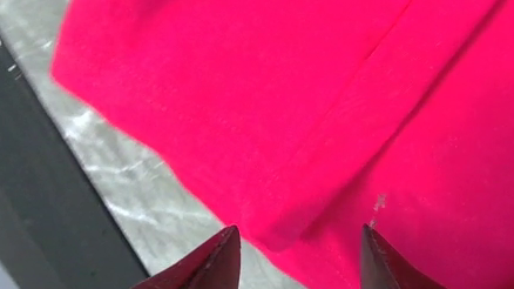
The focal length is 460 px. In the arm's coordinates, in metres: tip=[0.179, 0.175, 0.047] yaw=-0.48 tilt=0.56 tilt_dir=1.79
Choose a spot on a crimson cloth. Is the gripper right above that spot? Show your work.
Crimson cloth: pixel (450, 76)
Where the gripper would land: (324, 204)
Offset right in the picture ~ 0.037 m
Offset up in the picture ~ 0.048 m
Picture right, in the arm's axes = (cos(yaw), sin(yaw)) = (cos(-0.48), sin(-0.48)) = (0.887, -0.462)
Picture up, in the arm's axes = (-sin(yaw), cos(yaw)) = (0.462, 0.887)
Move = offset right * picture right + offset up * picture up = 0.037 * (0.887, -0.462) + 0.048 * (0.462, 0.887) = (0.055, 0.025) m
New position = tip + move = (0.179, 0.175) + (0.055, 0.025) = (0.234, 0.200) m
Length of the move = sqrt(0.055**2 + 0.025**2) = 0.060 m
Lined up (within 0.02 m)? 0.060 >= 0.02, so no
